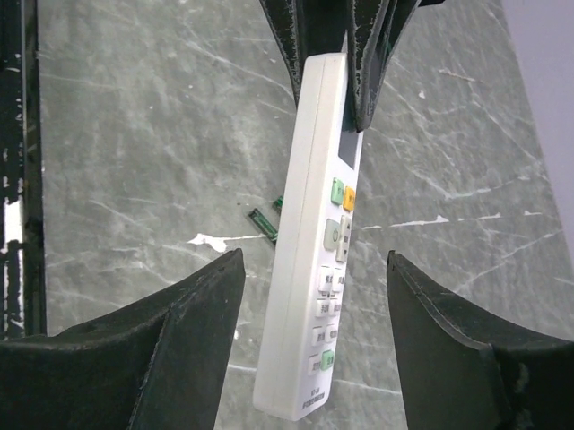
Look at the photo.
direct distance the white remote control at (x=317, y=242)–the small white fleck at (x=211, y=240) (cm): 22.2
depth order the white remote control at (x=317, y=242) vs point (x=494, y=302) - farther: point (x=494, y=302)
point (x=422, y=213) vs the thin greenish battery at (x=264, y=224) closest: thin greenish battery at (x=264, y=224)
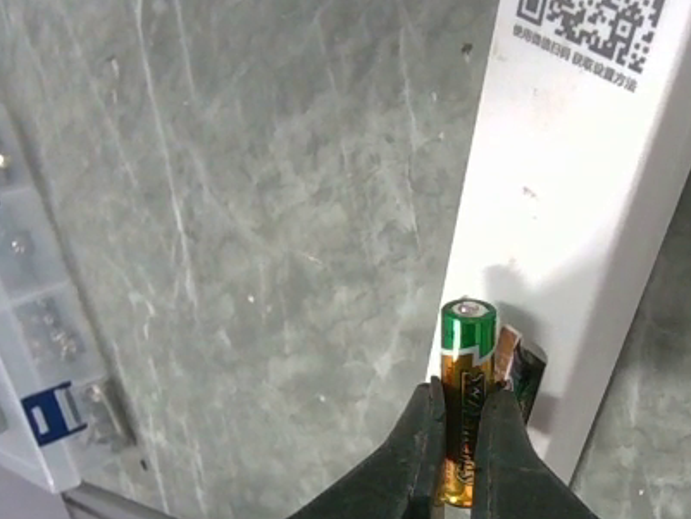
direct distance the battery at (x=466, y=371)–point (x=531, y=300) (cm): 1.8
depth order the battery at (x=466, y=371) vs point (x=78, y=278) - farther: point (x=78, y=278)
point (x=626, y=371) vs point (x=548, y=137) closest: point (x=548, y=137)
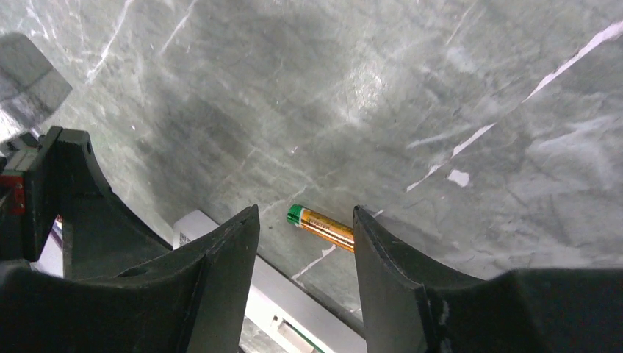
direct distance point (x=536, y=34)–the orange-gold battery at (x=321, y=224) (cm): 11.6
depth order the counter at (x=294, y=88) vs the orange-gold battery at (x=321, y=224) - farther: orange-gold battery
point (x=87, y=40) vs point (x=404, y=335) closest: point (x=404, y=335)
